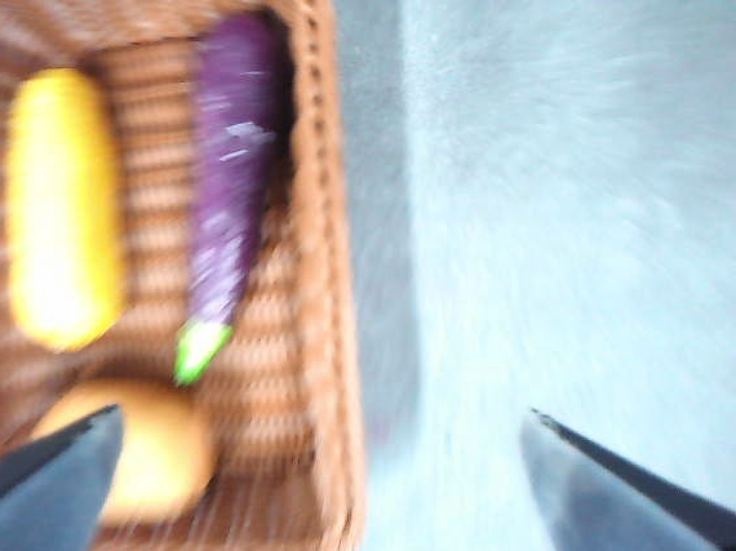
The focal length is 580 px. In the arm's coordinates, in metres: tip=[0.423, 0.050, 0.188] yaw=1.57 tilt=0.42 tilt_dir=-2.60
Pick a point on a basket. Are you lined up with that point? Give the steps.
Basket: pixel (329, 324)
Spot straight below the gripper: (402, 354)
Error right in the image: about -0.026 m
Error up in the image: about 0.016 m
Image right, in the arm's axes = (cos(yaw), sin(yaw)) = (cos(1.57), sin(1.57)) = (0.001, 1.000)
Image up, in the arm's axes = (-sin(yaw), cos(yaw)) = (-1.000, 0.001)
Move = error right * image right + error up * image up = -0.026 * (0.001, 1.000) + 0.016 * (-1.000, 0.001) = (-0.016, -0.026) m
Goal = tip + move = (0.423, 0.050) + (-0.016, -0.026) = (0.407, 0.024) m
Distance to move = sqrt((-0.016)^2 + (-0.026)^2) = 0.031 m
Lined up (within 0.02 m)? 0.031 >= 0.02, so no
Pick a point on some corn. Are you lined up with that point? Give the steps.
Corn: pixel (62, 208)
Spot straight below the gripper: (402, 354)
Error right in the image: about -0.153 m
Error up in the image: about 0.067 m
Image right, in the arm's axes = (cos(yaw), sin(yaw)) = (cos(1.57), sin(1.57)) = (0.001, 1.000)
Image up, in the arm's axes = (-sin(yaw), cos(yaw)) = (-1.000, 0.001)
Move = error right * image right + error up * image up = -0.153 * (0.001, 1.000) + 0.067 * (-1.000, 0.001) = (-0.067, -0.153) m
Goal = tip + move = (0.423, 0.050) + (-0.067, -0.153) = (0.356, -0.103) m
Distance to move = sqrt((-0.067)^2 + (-0.153)^2) = 0.167 m
Lined up (within 0.02 m)? 0.167 >= 0.02, so no
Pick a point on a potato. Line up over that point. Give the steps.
Potato: pixel (143, 445)
Spot straight below the gripper: (402, 354)
Error right in the image: about -0.112 m
Error up in the image: about -0.041 m
Image right, in the arm's axes = (cos(yaw), sin(yaw)) = (cos(1.57), sin(1.57)) = (0.001, 1.000)
Image up, in the arm's axes = (-sin(yaw), cos(yaw)) = (-1.000, 0.001)
Move = error right * image right + error up * image up = -0.112 * (0.001, 1.000) + (-0.041) * (-1.000, 0.001) = (0.041, -0.112) m
Goal = tip + move = (0.423, 0.050) + (0.041, -0.112) = (0.464, -0.062) m
Distance to move = sqrt(0.041^2 + (-0.112)^2) = 0.119 m
Lined up to begin with (within 0.02 m)? 0.119 >= 0.02, so no
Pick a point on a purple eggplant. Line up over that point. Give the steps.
Purple eggplant: pixel (234, 155)
Spot straight below the gripper: (402, 354)
Error right in the image: about -0.072 m
Error up in the image: about 0.090 m
Image right, in the arm's axes = (cos(yaw), sin(yaw)) = (cos(1.57), sin(1.57)) = (0.001, 1.000)
Image up, in the arm's axes = (-sin(yaw), cos(yaw)) = (-1.000, 0.001)
Move = error right * image right + error up * image up = -0.072 * (0.001, 1.000) + 0.090 * (-1.000, 0.001) = (-0.090, -0.072) m
Goal = tip + move = (0.423, 0.050) + (-0.090, -0.072) = (0.333, -0.022) m
Distance to move = sqrt((-0.090)^2 + (-0.072)^2) = 0.115 m
Lined up to begin with (within 0.02 m)? 0.115 >= 0.02, so no
